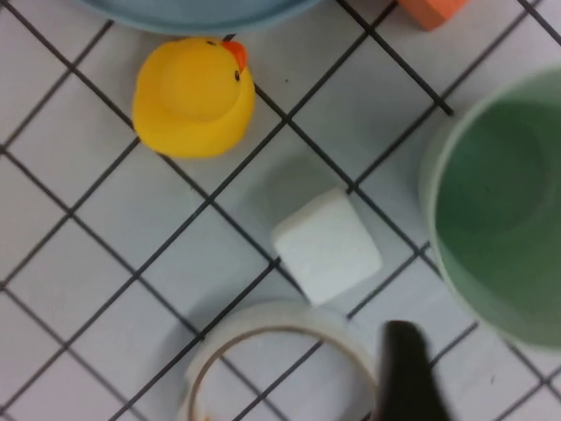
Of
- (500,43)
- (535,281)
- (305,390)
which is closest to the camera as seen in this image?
(535,281)

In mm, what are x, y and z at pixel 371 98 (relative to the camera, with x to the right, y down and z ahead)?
(38, -46, 236)

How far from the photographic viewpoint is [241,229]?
24.7cm

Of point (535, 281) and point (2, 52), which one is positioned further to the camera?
point (2, 52)

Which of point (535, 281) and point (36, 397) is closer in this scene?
point (535, 281)

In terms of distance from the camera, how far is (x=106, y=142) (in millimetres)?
247

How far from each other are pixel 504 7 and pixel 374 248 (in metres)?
0.108

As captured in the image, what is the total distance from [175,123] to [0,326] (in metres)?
0.131

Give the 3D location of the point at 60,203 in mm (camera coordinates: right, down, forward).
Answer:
(-96, -3, 252)

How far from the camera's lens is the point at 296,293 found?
0.250m

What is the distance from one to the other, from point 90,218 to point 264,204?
0.253 feet

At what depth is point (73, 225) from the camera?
9.98 inches

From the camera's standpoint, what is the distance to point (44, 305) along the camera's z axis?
0.259m

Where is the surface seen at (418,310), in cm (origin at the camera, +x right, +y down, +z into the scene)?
(6.0, 4.3, 24.6)

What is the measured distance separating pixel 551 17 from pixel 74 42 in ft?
0.635

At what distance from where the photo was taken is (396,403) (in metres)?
0.079

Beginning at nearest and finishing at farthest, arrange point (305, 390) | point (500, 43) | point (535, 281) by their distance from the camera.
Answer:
point (535, 281) → point (500, 43) → point (305, 390)

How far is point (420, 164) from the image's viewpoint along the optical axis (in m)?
0.237

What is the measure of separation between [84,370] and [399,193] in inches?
6.40

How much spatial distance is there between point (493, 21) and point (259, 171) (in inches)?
4.37

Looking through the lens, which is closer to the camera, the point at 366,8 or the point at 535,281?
the point at 535,281

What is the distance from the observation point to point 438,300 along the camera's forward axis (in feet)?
0.802

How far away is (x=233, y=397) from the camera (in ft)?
0.843
